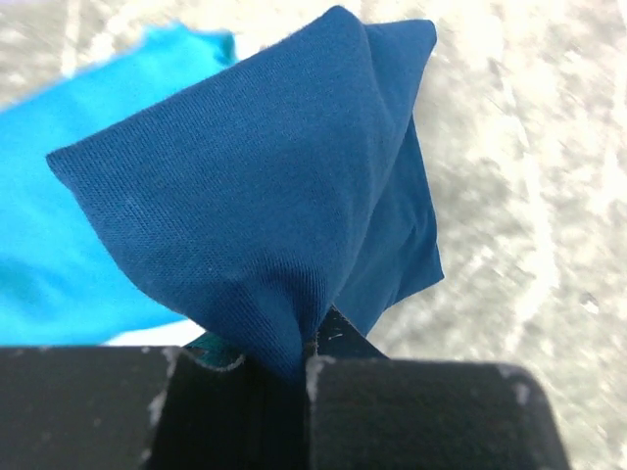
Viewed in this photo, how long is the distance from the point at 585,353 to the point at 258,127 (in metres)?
0.332

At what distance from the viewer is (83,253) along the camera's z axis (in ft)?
0.859

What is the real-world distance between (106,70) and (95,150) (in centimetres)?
23.6

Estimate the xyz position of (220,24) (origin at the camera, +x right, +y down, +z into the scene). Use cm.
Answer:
(-7.2, -16.9, 30.2)

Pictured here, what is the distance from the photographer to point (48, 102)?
0.883 ft

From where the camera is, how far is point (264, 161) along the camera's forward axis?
0.095m

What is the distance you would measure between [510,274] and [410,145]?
0.130 m

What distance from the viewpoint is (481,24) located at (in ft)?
0.964

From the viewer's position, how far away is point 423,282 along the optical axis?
0.294m

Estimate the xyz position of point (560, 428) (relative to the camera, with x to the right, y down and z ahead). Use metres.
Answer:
(0.199, 0.153, 0.304)

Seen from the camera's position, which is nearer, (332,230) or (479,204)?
(332,230)

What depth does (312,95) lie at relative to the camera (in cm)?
10.6

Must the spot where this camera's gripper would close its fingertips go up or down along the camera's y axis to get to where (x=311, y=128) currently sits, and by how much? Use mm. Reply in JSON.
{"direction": "up", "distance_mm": 47}

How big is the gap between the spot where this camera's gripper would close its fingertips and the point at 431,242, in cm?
17.1

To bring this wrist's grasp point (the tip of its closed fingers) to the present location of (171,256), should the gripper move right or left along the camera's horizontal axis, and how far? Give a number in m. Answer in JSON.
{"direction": "left", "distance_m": 0.024}

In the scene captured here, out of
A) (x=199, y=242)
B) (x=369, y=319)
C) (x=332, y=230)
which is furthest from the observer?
(x=369, y=319)

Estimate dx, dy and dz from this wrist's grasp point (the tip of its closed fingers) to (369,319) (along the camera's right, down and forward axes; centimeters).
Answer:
(4.4, 3.7, 10.4)

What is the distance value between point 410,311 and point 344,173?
0.221 meters

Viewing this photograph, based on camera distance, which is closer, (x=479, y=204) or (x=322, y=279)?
(x=322, y=279)

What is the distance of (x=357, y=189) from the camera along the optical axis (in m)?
0.117

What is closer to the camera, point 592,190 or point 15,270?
point 15,270

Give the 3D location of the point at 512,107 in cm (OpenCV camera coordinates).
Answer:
(15.6, -10.1, 29.6)

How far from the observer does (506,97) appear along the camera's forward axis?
0.295 metres

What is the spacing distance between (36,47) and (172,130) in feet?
1.056

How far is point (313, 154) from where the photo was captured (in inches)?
4.09

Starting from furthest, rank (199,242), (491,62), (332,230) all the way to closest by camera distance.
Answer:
(491,62) > (332,230) > (199,242)

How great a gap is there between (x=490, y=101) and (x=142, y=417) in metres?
0.329
